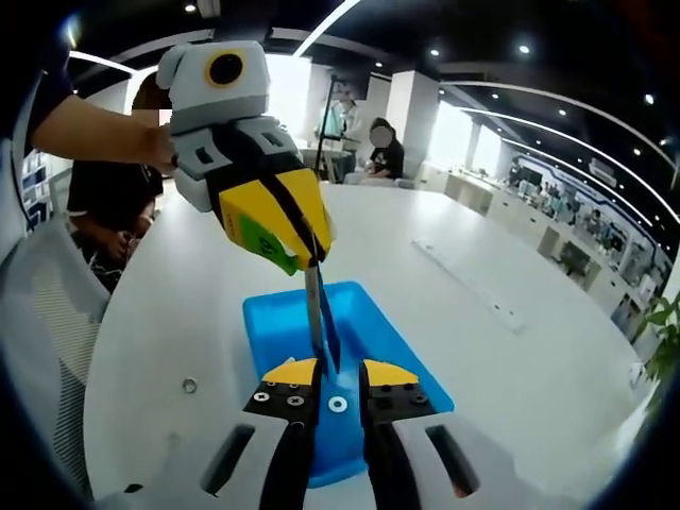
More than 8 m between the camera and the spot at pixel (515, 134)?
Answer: no
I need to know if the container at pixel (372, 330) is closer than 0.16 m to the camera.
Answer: no
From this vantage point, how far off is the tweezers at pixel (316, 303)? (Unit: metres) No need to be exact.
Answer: 0.11 m
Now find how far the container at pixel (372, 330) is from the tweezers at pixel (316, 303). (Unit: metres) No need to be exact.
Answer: 0.12 m
